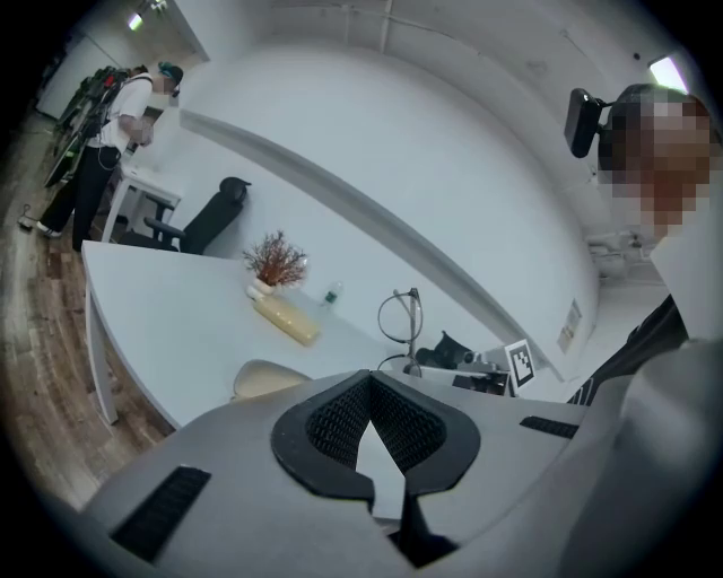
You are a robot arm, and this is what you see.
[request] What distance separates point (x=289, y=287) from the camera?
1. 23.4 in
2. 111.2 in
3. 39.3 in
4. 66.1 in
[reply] 3
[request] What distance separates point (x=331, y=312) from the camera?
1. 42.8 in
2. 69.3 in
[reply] 1
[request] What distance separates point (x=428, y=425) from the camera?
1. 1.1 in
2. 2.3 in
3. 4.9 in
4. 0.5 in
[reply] 2
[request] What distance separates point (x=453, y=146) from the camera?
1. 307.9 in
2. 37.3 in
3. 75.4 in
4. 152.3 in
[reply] 2
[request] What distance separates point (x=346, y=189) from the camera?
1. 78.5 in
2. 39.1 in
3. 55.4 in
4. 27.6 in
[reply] 2
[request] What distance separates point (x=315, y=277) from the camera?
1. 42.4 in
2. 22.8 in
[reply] 1
